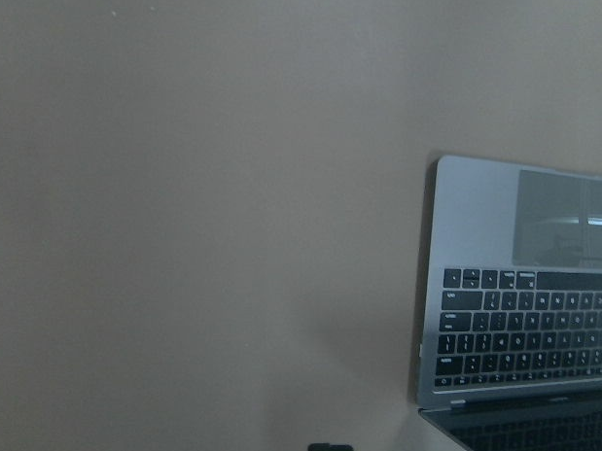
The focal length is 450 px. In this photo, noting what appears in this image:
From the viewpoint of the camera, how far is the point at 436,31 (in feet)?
1.221

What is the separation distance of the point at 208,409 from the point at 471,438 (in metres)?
0.193

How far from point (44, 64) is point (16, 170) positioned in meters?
0.068

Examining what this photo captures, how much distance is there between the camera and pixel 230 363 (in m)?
0.326

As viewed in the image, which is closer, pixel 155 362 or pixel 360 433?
pixel 155 362

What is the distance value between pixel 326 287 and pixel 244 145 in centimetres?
12.4

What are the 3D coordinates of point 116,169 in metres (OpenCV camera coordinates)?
(-0.120, -0.036, 0.295)

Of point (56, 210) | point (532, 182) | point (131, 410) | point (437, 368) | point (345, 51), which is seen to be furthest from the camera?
point (532, 182)

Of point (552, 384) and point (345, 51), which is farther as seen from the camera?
point (552, 384)

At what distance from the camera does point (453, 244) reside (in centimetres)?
37.9

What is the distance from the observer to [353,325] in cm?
35.8

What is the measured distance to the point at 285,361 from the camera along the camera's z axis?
34.0 cm

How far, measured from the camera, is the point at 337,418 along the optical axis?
357mm

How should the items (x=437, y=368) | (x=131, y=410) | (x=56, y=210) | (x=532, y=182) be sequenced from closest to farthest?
(x=56, y=210), (x=131, y=410), (x=437, y=368), (x=532, y=182)

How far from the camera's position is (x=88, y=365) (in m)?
0.294

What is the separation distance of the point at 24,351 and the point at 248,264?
15.1cm

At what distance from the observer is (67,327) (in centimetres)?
28.9

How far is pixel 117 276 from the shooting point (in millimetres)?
298

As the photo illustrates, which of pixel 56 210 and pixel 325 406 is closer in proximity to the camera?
pixel 56 210

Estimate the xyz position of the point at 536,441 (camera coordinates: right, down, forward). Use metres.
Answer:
(0.173, 0.159, 0.332)

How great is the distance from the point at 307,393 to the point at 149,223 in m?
0.175

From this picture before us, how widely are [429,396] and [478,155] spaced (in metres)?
0.209

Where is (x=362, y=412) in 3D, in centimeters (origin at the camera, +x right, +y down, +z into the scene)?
(4.9, 15.1, 36.5)
